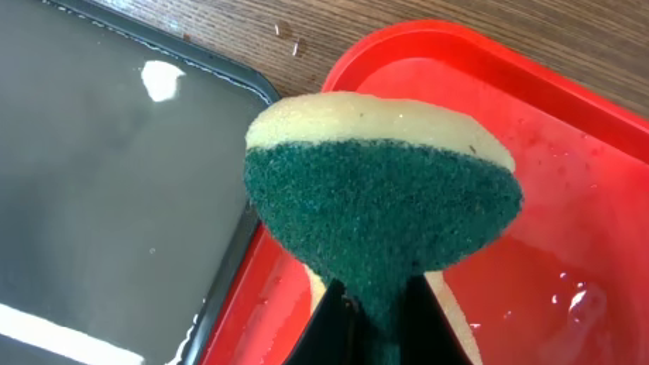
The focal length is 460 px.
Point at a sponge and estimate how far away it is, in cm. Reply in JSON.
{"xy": [385, 192], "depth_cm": 8.2}
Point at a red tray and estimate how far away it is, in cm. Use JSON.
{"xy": [608, 296], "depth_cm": 22.9}
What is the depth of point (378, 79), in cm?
20.8
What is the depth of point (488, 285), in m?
0.221
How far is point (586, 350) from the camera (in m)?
0.229
